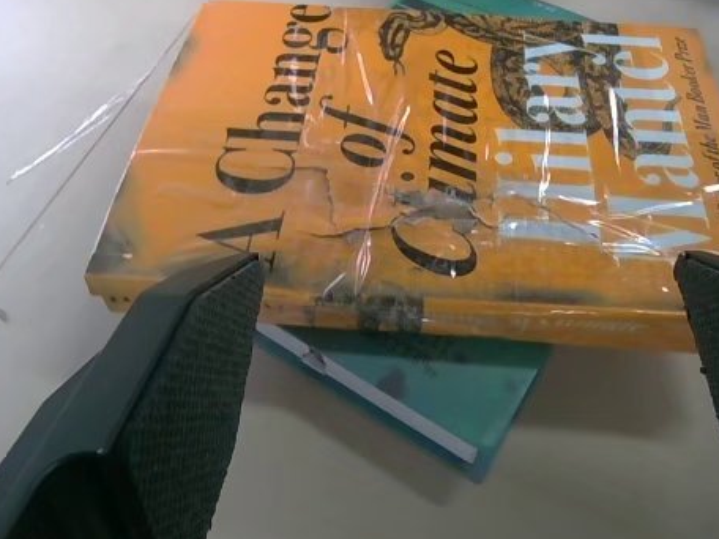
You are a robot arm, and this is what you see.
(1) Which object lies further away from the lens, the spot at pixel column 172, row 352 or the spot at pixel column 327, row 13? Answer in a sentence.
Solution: Comparing the spot at pixel column 172, row 352 with the spot at pixel column 327, row 13, the object at greater depth is the spot at pixel column 327, row 13.
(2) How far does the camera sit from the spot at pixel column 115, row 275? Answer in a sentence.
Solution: The spot at pixel column 115, row 275 has a depth from the camera of 20.8 cm.
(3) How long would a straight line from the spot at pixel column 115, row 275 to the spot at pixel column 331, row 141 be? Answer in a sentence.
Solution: distance from the spot at pixel column 115, row 275 to the spot at pixel column 331, row 141 is roughly 9.0 cm
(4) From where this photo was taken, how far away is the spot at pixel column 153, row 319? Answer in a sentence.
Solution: The photo places the spot at pixel column 153, row 319 at a depth of 7.6 cm.
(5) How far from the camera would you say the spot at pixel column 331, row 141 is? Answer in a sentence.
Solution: Along the camera's viewing axis, the spot at pixel column 331, row 141 is 23.7 cm out.
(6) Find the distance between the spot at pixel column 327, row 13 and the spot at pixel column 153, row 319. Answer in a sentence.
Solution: From the spot at pixel column 327, row 13 to the spot at pixel column 153, row 319 it is 23.8 cm.
